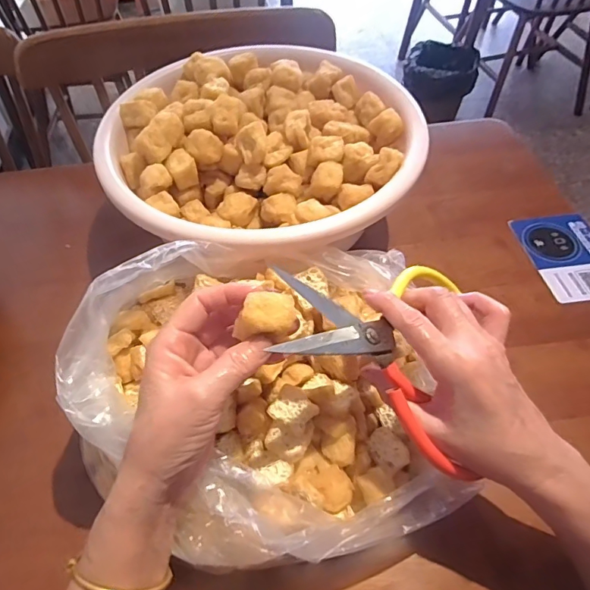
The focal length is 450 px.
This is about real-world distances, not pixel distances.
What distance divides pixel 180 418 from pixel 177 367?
3.6 centimetres

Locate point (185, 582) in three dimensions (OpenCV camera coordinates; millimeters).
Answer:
(-85, 220, 333)

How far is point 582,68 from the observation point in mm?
2194

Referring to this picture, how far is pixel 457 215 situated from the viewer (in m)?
0.593

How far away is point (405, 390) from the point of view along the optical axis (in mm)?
311

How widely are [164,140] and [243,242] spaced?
159 mm

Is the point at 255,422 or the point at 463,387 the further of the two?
the point at 255,422

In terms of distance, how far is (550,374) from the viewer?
0.462 m

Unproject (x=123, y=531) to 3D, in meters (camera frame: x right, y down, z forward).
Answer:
(-0.097, 0.133, 0.241)

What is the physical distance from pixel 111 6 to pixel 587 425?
2.324 meters

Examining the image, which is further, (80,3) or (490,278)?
(80,3)

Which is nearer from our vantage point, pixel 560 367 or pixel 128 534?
pixel 128 534

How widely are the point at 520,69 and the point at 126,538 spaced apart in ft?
9.513

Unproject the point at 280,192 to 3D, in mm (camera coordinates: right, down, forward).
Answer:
(-18, -105, 465)

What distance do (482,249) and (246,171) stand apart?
29.1cm

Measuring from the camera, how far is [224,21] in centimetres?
65.1

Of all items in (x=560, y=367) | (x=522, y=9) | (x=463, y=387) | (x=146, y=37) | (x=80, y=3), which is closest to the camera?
(x=463, y=387)

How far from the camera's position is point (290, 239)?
1.304 feet

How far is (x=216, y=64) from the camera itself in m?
0.510

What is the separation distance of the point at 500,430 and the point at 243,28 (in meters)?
0.635

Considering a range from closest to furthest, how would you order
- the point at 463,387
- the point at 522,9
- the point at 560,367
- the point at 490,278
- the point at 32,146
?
the point at 463,387 < the point at 560,367 < the point at 490,278 < the point at 32,146 < the point at 522,9

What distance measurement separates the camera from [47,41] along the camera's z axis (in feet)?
1.948

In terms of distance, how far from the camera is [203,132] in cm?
45.6
